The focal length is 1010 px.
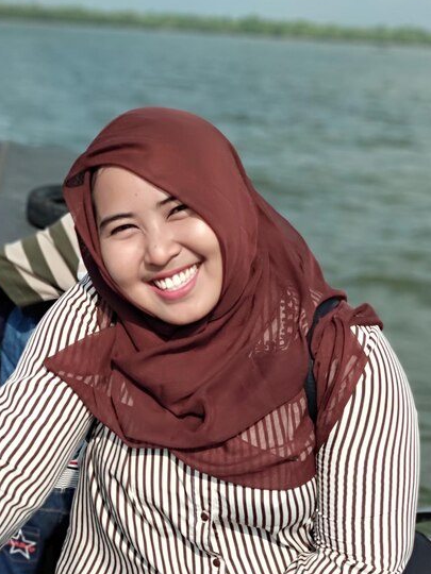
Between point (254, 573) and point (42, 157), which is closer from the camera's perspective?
point (254, 573)

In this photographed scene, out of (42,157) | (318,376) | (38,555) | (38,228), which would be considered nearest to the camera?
(318,376)

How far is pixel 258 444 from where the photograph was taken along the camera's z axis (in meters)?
1.55

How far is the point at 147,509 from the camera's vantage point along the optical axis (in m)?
1.60

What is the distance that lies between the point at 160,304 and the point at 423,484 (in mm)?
3842

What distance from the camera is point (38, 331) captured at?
5.50 feet

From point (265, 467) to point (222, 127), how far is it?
2018 cm

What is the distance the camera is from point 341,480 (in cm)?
153

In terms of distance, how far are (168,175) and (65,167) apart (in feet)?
15.2

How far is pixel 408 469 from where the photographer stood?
1.54 meters

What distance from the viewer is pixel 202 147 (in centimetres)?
158

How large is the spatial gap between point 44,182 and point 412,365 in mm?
2968

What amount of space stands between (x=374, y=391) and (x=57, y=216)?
2623 millimetres

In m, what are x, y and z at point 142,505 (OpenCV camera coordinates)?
(-0.12, 0.35, 1.61)

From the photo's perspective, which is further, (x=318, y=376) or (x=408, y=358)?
(x=408, y=358)

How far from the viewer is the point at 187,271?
5.07 ft

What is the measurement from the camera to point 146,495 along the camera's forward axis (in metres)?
1.59

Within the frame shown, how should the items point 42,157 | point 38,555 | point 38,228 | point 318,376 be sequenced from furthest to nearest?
point 42,157 → point 38,228 → point 38,555 → point 318,376

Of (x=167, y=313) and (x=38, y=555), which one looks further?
(x=38, y=555)

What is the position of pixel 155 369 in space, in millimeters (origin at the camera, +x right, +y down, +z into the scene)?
(-92, 127, 1558)

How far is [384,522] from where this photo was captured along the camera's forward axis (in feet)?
5.00

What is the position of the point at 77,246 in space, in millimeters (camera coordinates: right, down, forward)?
(-363, -107, 2656)

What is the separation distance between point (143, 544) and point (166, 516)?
74 millimetres
